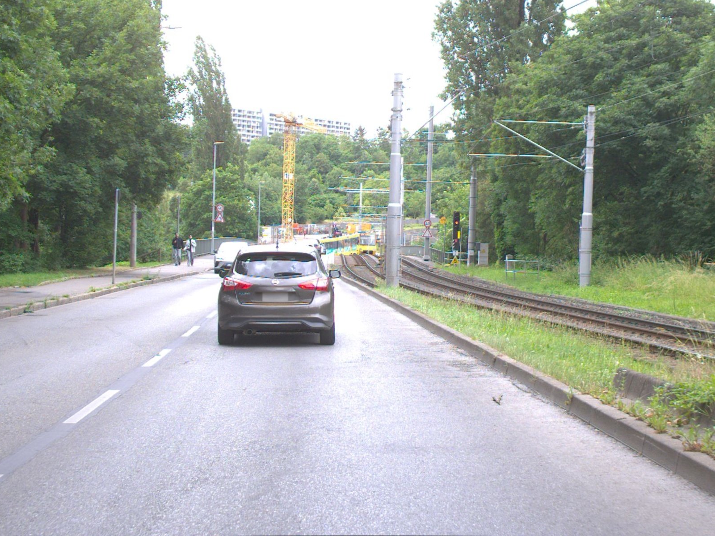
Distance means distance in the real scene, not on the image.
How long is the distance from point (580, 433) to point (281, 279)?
956 cm

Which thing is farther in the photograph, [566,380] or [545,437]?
[566,380]

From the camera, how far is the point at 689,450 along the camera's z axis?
1067 cm

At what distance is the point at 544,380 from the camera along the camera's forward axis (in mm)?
16707

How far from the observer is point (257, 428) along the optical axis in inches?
521

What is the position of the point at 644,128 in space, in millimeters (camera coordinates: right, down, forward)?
(11394, -5492, 60759)

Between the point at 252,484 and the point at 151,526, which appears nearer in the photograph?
the point at 151,526

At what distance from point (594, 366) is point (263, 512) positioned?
988 cm

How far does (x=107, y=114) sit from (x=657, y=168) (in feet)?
75.5

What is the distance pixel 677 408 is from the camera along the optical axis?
12376 mm

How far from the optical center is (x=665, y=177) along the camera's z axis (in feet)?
200

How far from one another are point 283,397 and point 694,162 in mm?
46686

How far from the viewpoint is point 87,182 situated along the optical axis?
5487 cm

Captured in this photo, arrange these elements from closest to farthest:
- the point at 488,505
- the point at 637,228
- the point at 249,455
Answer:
the point at 488,505 < the point at 249,455 < the point at 637,228

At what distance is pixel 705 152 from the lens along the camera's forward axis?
5800cm

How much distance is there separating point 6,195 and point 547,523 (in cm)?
3393

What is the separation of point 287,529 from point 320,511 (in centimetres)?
62

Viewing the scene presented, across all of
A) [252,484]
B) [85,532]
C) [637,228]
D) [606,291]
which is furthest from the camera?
[637,228]

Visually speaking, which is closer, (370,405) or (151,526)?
(151,526)

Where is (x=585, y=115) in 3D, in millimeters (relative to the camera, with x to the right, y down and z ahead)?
(9407, -6267, 63267)

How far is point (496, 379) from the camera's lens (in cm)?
1821

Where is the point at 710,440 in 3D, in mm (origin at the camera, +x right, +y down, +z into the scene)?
(2451, 1192, 10652)

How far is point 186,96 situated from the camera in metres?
61.2
